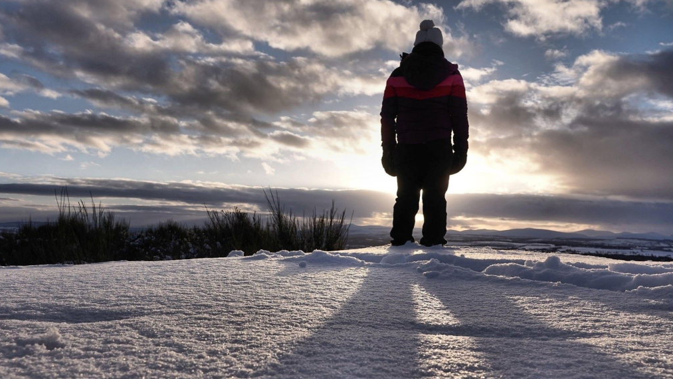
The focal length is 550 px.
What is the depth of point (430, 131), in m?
4.194
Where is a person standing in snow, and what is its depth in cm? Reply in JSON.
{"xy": [424, 135], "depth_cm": 420.7}
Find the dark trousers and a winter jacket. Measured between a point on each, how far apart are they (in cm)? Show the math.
Dark trousers: pixel (416, 180), depth ≈ 438.7 cm
Winter jacket: pixel (425, 100), depth ≈ 419.8 cm
Difference in the image plane ≈ 60.6 cm
Depth difference = 438.7 - 419.8 = 18.9 cm
Total distance = √(difference in the image plane² + depth difference²) = √(60.6² + 18.9²) = 63.5 cm
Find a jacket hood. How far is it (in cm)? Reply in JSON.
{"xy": [426, 66], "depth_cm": 415.6}
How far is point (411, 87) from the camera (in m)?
4.229
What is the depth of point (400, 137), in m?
4.321
